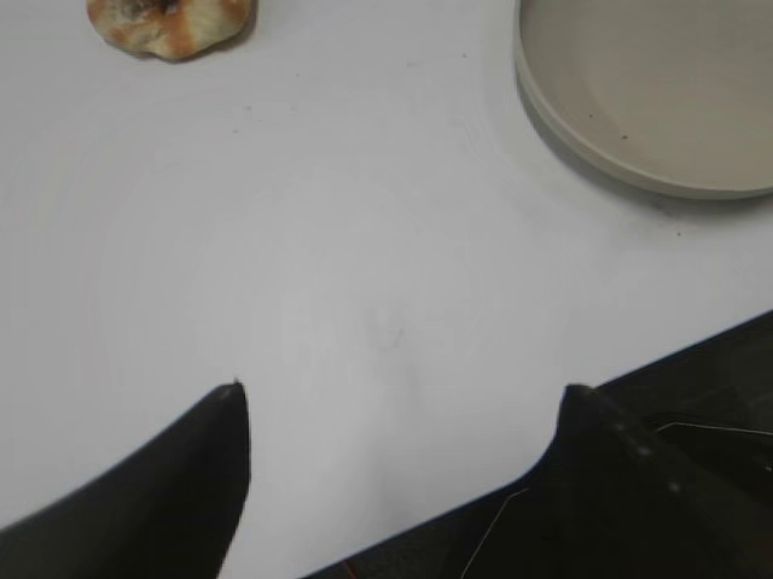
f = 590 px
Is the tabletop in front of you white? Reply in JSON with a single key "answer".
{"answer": "yes"}

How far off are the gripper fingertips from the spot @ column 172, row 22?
Approx. 34.6 cm

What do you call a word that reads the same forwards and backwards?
A word that reads the same in both directions is called a palindrome.

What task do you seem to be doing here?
I seem to be handling food on a table, perhaps moving a bread-like item to or from a round dish.

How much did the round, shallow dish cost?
Can't tell from the photo.

